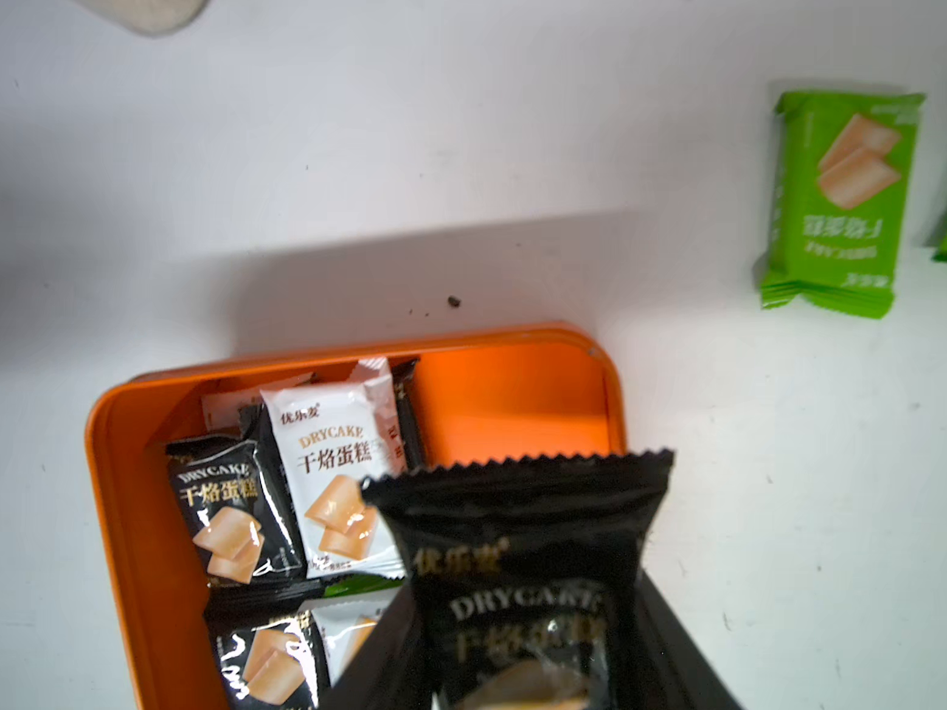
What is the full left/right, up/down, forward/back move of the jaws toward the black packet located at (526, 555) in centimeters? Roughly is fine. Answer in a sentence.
It needs 0 cm right, 3 cm up and 2 cm back.

